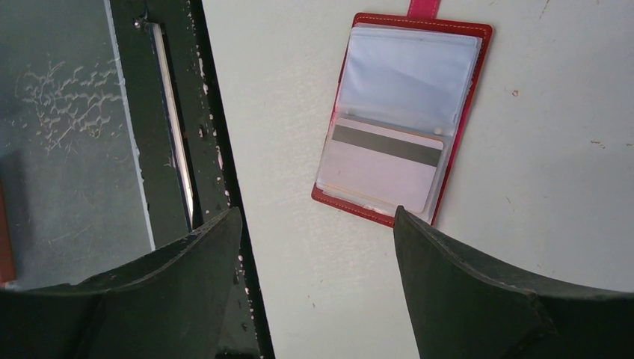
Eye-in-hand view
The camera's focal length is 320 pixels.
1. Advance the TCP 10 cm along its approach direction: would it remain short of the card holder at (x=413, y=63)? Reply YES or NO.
YES.
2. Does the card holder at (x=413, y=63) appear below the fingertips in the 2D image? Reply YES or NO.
NO.
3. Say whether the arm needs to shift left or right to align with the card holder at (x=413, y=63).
Right, no doubt.
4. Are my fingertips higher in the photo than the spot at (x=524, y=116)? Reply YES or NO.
NO.
